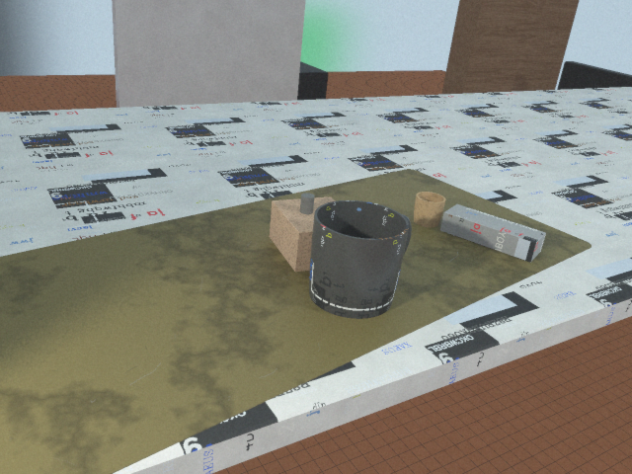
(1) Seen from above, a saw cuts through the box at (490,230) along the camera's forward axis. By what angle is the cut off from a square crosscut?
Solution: 36°
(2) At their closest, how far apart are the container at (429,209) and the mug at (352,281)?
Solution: 0.126 m
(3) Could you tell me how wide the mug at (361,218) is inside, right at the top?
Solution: 0.078 m
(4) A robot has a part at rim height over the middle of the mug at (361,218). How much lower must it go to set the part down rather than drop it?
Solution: 0.072 m
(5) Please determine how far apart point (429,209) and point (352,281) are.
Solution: 0.236 m
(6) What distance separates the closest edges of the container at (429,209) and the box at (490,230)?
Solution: 0.006 m
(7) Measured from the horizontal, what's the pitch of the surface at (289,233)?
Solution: 90°
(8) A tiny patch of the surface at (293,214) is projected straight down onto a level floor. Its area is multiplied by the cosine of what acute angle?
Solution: 0°
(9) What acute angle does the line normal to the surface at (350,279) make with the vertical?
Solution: 88°
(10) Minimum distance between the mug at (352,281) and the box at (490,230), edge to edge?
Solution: 0.129 m
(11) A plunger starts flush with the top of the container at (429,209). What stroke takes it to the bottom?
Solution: 0.029 m
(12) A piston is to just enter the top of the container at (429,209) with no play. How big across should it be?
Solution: 0.031 m
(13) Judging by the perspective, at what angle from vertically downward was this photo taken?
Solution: 64°
